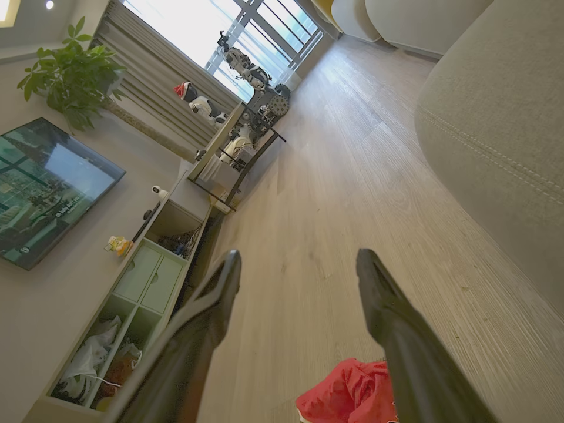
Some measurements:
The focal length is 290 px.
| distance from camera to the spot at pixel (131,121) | 3.00 m. |
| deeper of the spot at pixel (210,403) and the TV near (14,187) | The TV near (14,187). |
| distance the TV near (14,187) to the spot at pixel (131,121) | 1.26 m. |
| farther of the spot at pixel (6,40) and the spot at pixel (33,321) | The spot at pixel (6,40). |
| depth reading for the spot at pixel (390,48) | 1.63 m. |
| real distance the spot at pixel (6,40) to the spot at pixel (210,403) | 3.61 m. |
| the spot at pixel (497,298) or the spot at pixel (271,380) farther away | The spot at pixel (271,380). |
